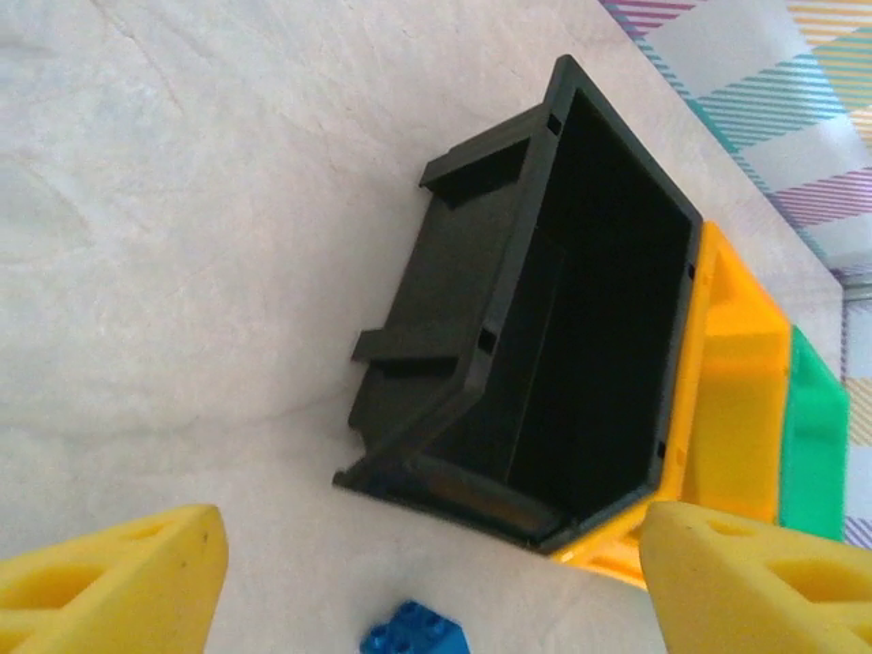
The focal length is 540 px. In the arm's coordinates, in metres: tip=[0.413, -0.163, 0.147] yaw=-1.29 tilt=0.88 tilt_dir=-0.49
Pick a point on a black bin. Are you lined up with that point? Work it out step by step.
Black bin: pixel (547, 315)
Spot straight below the gripper: (201, 468)
Offset right in the picture: about 0.178 m
Offset up in the picture: about 0.070 m
Picture right, in the arm's axes = (cos(yaw), sin(yaw)) = (cos(-1.29), sin(-1.29)) = (0.277, -0.961)
Picture up, in the arm's axes = (-sin(yaw), cos(yaw)) = (0.961, 0.277)
Move = offset right * picture right + offset up * picture up = 0.178 * (0.277, -0.961) + 0.070 * (0.961, 0.277) = (0.117, -0.152) m
Target = tip + move = (0.413, -0.163) + (0.117, -0.152) = (0.530, -0.315) m
Length of the move = sqrt(0.117^2 + (-0.152)^2) = 0.192 m
Lined up (within 0.02 m)? 0.192 >= 0.02, so no
